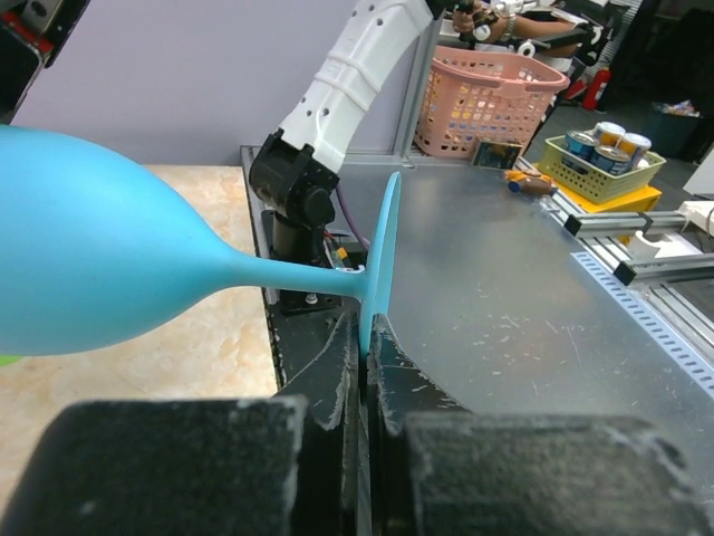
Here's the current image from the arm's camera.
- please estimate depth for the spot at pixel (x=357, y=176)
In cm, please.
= 75.1
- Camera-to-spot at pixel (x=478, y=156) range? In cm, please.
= 85.1
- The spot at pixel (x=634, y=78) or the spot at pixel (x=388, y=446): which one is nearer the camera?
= spot at pixel (x=388, y=446)
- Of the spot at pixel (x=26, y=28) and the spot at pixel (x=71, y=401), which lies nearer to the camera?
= spot at pixel (x=26, y=28)
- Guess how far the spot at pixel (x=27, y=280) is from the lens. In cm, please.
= 12.2
